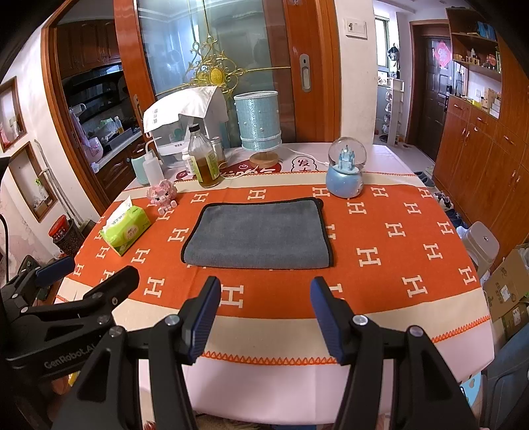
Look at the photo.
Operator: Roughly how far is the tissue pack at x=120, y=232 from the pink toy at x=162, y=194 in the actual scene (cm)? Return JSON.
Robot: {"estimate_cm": 16.2}
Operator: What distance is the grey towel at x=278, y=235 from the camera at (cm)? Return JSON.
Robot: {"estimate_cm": 41.6}
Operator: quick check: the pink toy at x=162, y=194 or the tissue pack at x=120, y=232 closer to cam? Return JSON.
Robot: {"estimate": "tissue pack"}
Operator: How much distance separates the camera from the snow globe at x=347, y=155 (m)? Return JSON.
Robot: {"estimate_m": 0.439}
